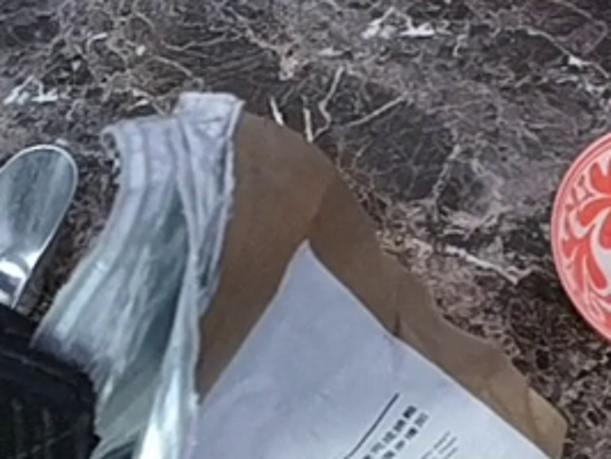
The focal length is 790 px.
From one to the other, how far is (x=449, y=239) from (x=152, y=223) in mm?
336

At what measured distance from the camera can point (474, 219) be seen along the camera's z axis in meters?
0.415

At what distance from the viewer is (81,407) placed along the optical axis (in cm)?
8.6

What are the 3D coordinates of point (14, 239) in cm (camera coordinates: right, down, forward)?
(-16.2, 0.6, 41.9)

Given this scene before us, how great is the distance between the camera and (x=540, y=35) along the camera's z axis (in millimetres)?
446

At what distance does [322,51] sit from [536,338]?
214 mm

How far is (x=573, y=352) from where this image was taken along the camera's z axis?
14.93 inches

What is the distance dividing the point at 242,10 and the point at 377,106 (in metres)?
0.118

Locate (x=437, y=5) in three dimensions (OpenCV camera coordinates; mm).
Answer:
(83, -137, 469)

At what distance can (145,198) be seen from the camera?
93 mm

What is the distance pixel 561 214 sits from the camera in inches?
13.84

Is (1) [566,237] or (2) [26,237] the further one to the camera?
(2) [26,237]

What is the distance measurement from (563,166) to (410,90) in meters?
0.099

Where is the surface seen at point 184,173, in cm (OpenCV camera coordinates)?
(-1.4, -0.7, 9.4)

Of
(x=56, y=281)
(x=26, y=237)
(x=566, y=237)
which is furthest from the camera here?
(x=56, y=281)

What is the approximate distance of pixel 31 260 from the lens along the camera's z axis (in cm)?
41.4

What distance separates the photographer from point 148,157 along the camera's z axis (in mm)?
96

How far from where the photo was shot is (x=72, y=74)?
1.679 ft

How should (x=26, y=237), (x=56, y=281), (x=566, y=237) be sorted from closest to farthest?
(x=566, y=237), (x=26, y=237), (x=56, y=281)

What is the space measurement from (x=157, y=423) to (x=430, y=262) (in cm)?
33.1

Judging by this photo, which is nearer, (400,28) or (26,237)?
(26,237)
